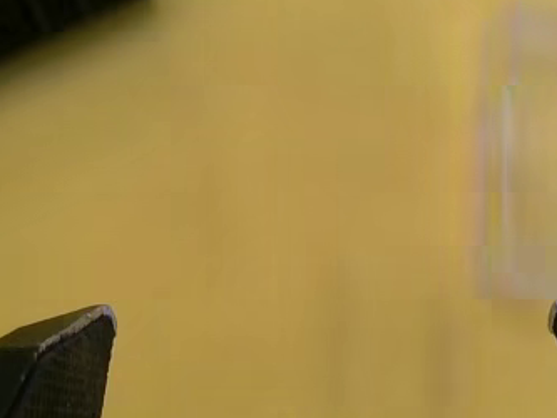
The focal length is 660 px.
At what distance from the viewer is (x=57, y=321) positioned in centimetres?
8.8

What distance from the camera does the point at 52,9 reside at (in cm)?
19.2

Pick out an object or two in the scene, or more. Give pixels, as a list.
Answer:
- clear rectangular plastic cover [547, 174]

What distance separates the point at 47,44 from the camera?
0.645ft

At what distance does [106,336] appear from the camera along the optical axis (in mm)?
100

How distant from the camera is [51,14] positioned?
192 mm

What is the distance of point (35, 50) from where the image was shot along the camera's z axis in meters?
0.195

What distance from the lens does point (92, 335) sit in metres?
0.093
